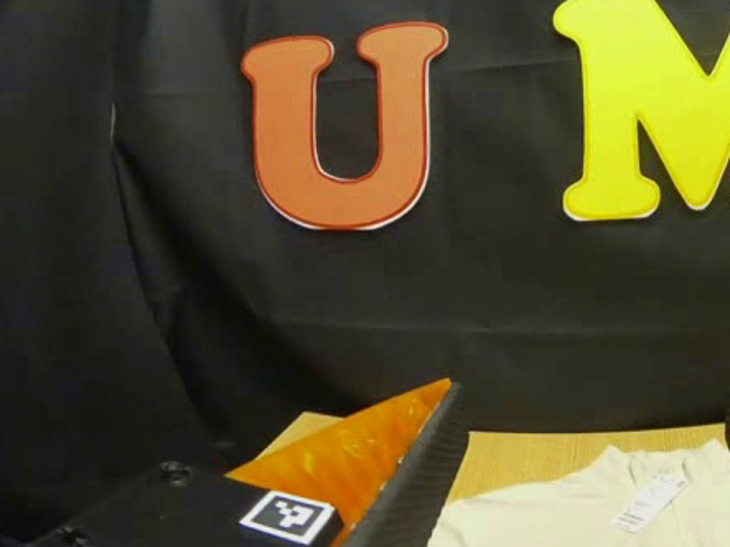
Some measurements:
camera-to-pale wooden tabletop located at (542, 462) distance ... 619 millimeters
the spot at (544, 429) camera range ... 669 millimeters
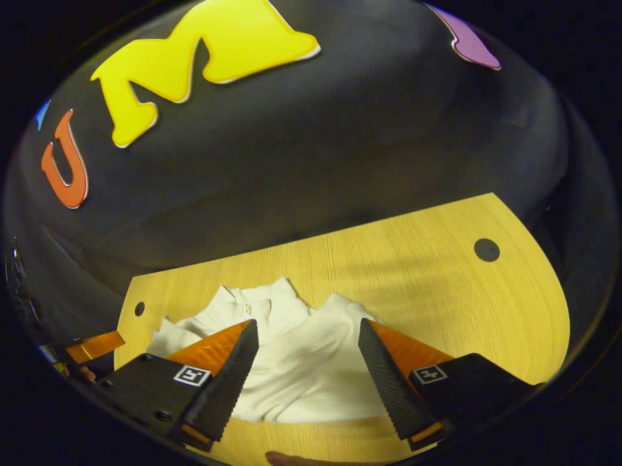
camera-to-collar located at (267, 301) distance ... 352 millimeters
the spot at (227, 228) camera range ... 414 millimeters
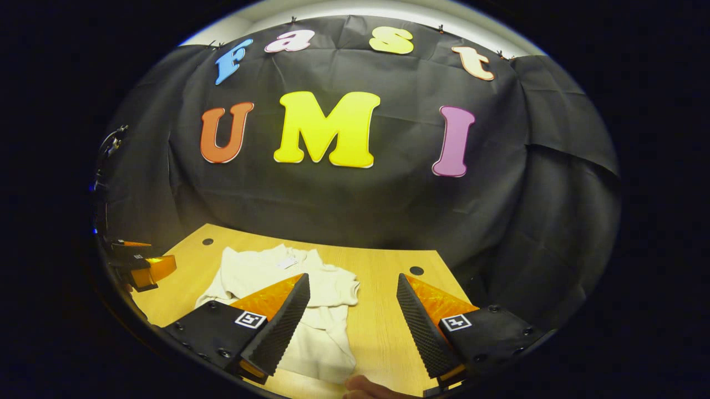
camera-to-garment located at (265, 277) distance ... 461 millimeters
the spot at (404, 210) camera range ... 726 millimeters
